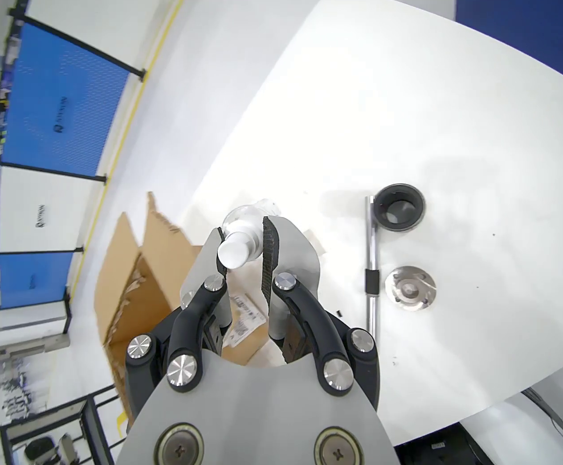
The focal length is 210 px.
| the spot at pixel (x=249, y=327)/the spot at pixel (x=446, y=260) closer to camera | the spot at pixel (x=446, y=260) |
| the spot at pixel (x=396, y=313)/the spot at pixel (x=382, y=221) closer to camera | the spot at pixel (x=382, y=221) |
| point-to-point distance the spot at pixel (x=446, y=260)–the spot at pixel (x=396, y=313) | 92 millimetres |
| the spot at pixel (x=380, y=285) depth (from camera) | 297 millimetres |
| the spot at pixel (x=404, y=323) range from camera | 284 millimetres |
| depth to the spot at pixel (x=348, y=304) | 326 millimetres |
